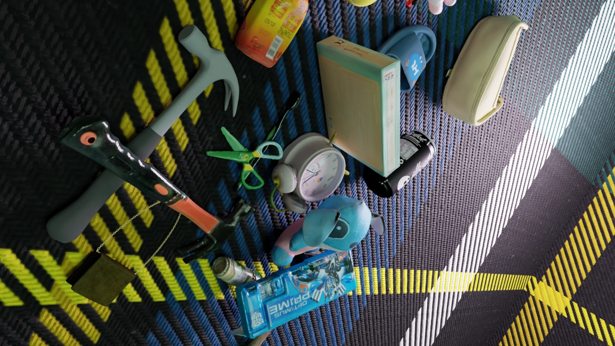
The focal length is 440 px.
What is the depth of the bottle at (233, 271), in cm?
78.1
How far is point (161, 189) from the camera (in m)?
0.570
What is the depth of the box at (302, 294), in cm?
84.0
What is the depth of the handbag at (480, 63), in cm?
96.0
